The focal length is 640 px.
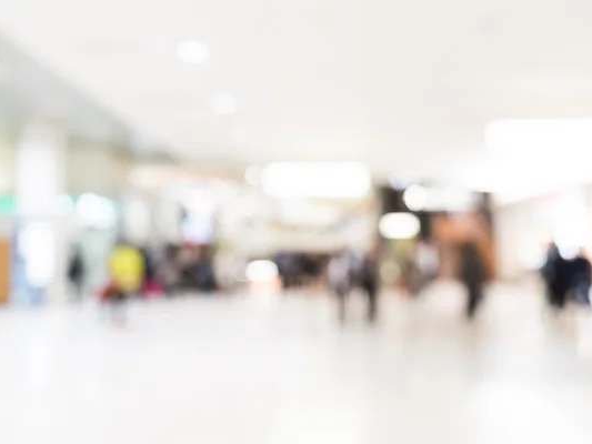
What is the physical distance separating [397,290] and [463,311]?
10.1m

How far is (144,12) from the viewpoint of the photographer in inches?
302

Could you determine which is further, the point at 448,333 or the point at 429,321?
the point at 429,321

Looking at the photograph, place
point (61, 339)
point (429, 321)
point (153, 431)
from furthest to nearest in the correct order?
point (429, 321)
point (61, 339)
point (153, 431)

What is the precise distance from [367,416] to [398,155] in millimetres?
15832

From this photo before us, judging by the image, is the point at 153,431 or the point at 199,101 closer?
the point at 153,431

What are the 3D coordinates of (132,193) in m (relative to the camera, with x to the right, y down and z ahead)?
(-5.76, -1.00, 22.58)

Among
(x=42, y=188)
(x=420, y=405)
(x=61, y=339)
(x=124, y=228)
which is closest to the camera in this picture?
(x=420, y=405)

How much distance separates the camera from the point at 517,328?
11.2 m

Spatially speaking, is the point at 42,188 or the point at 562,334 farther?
the point at 42,188

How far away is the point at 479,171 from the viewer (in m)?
22.9

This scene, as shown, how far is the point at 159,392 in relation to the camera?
5.44 metres

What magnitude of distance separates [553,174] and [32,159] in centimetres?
1677

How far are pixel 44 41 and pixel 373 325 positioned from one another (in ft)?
23.1

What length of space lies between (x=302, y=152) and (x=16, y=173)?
7.92 metres

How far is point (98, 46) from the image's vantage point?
356 inches

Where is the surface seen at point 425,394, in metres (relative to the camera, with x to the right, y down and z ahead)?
(1.09, 1.45, 5.39)

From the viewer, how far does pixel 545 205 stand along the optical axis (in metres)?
26.7

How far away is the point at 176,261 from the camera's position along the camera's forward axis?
70.5 ft

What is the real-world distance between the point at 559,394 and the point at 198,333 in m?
6.15

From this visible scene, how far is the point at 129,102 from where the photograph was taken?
12718 mm

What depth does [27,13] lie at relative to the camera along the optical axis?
25.4ft

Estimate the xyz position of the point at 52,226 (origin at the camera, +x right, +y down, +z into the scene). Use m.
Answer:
(-6.23, 0.13, 16.39)
